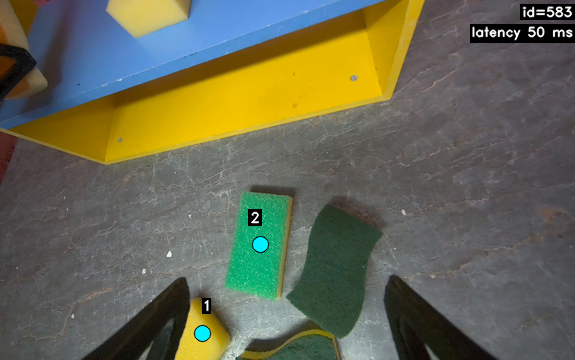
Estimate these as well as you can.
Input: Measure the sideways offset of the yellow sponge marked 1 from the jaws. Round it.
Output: Left by 9 centimetres
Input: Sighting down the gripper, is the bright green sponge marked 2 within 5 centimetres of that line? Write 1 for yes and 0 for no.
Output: 0
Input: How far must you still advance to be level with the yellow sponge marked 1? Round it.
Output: 7 centimetres
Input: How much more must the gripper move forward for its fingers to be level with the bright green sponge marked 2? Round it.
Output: 12 centimetres
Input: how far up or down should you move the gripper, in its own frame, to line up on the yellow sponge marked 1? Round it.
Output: Down by 17 centimetres
